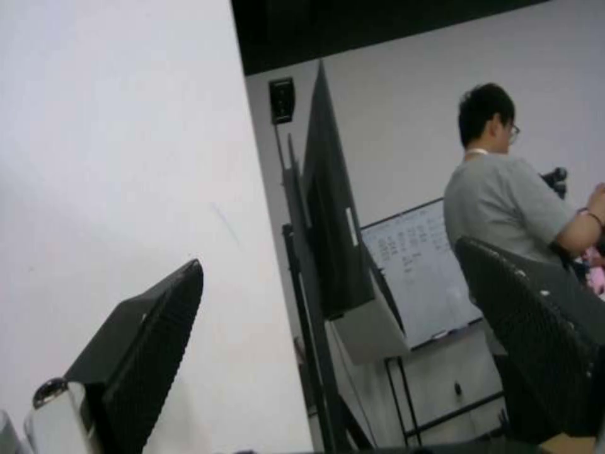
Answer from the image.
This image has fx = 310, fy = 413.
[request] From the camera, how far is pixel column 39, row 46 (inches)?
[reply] 36.0 inches.
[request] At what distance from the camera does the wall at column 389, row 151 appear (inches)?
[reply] 133.7 inches.
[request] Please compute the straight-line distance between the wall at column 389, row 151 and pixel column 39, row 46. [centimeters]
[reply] 304.0 centimeters.
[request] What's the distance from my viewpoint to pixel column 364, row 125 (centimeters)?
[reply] 343.7 centimeters.
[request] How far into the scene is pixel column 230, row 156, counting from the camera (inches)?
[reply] 35.7 inches.
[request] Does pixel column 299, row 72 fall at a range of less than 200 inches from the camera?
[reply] Yes.
